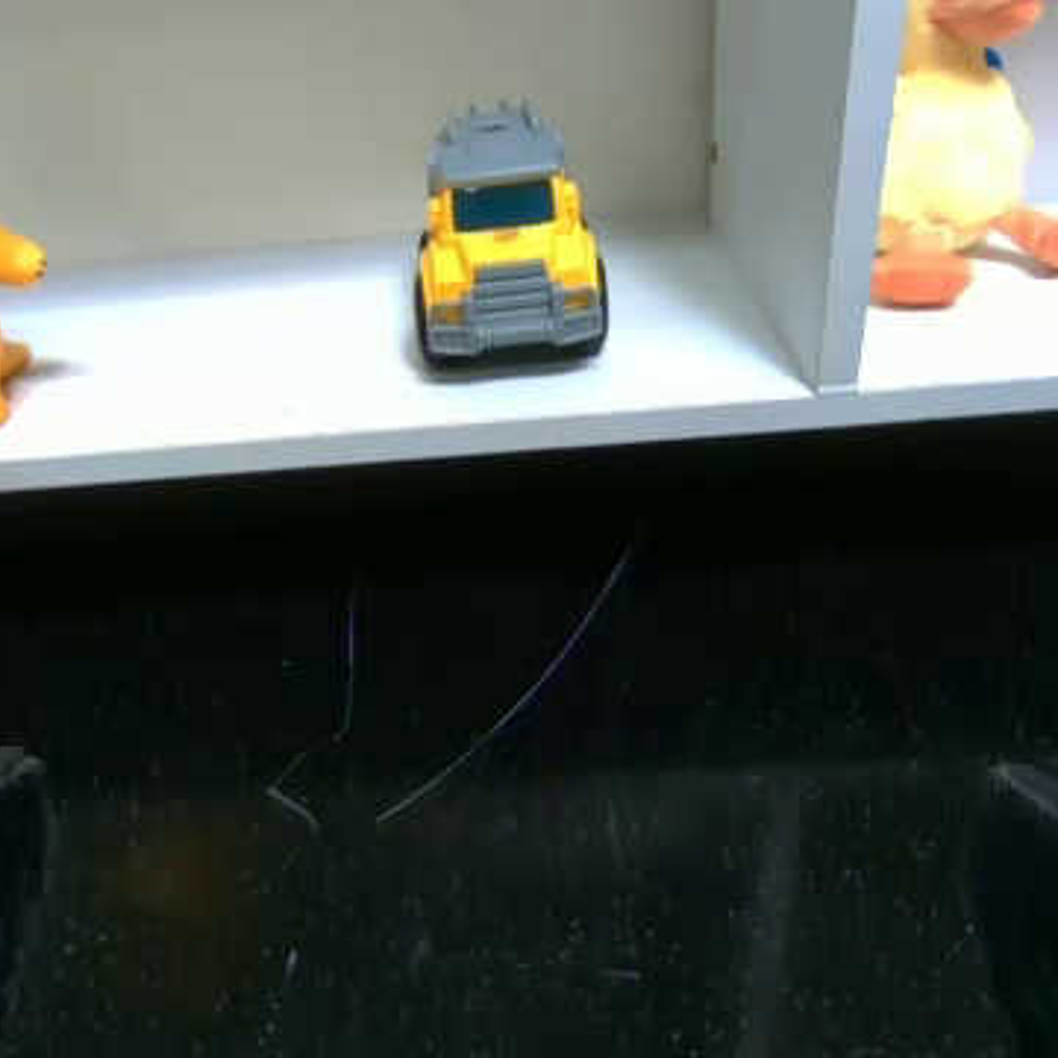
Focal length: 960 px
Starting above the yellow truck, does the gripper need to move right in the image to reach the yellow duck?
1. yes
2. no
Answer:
1.
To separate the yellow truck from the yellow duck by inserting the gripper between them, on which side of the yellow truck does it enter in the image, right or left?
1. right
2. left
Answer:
1.
